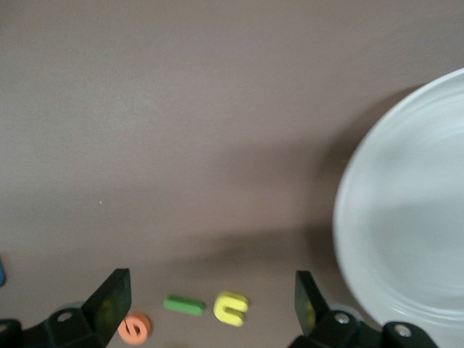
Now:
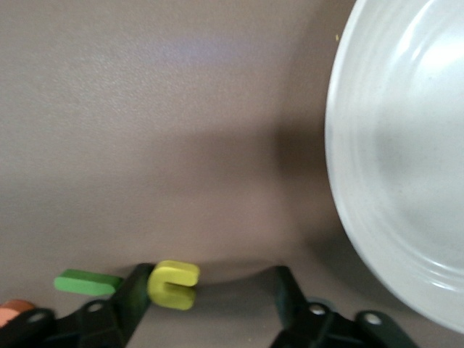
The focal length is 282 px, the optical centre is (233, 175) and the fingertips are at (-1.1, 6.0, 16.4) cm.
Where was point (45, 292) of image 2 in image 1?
[156, 309]
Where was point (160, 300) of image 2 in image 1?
[224, 318]
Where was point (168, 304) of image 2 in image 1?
[228, 320]
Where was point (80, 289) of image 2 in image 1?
[179, 309]
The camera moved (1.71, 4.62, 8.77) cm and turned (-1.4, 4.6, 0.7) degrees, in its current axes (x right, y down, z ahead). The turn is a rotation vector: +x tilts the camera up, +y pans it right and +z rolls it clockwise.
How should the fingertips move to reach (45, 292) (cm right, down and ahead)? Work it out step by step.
Match in image 1: (156, 309)
Lens distortion: small
Without the rotation = (156, 309) rotated by (1.4, -4.6, -0.7) degrees = (134, 305)
Disparity in x = 134 - 45 = 89 px
Pixels from centre = 134 - 233 = -99 px
Depth = (focal length * move right - pixels from centre * move ahead) / disparity = (282 * 1.71 - (-99) * 8.77) / 89 = (482.22 - (-868.23)) / 89 = 1350.45 / 89 = 15.2 cm
Right of the camera ≈ -10.3 cm
Down from the camera ≈ 6.4 cm
Offset = (right, down, depth) - fingertips = (-10.3, 6.4, 15.2) - (-1.1, 6.0, 16.4) = (-9.2, 0.4, -1.2) cm
Between the fingers? no
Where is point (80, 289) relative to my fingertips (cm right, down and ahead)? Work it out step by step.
Match in image 1: (179, 309)
Lens distortion: small
Without the rotation = (179, 309) rotated by (1.4, -4.6, -0.7) degrees = (157, 304)
Disparity in x = 157 - 80 = 77 px
Pixels from centre = 157 - 233 = -76 px
Depth = (focal length * move right - pixels from centre * move ahead) / disparity = (282 * 1.71 - (-76) * 8.77) / 77 = (482.22 - (-666.52)) / 77 = 1148.74 / 77 = 14.9 cm
Right of the camera = (x - centre x) * depth / focal length = (80 - 233) * 14.9 / 282 = -8.1 cm
Down from the camera = (y - centre y) * depth / focal length = (289 - 175) * 14.9 / 282 = 6.0 cm
Offset = (right, down, depth) - fingertips = (-8.1, 6.0, 14.9) - (-1.1, 6.0, 16.4) = (-7.0, 0.0, -1.5) cm
Between the fingers? no
